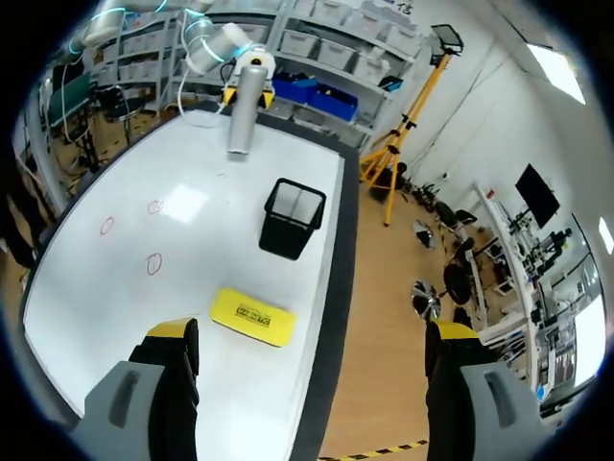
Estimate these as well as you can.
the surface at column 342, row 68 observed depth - 128.1 cm.
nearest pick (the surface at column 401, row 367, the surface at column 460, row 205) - The surface at column 401, row 367.
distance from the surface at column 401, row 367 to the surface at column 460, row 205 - 248.6 cm.
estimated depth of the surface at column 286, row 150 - 53.2 cm.
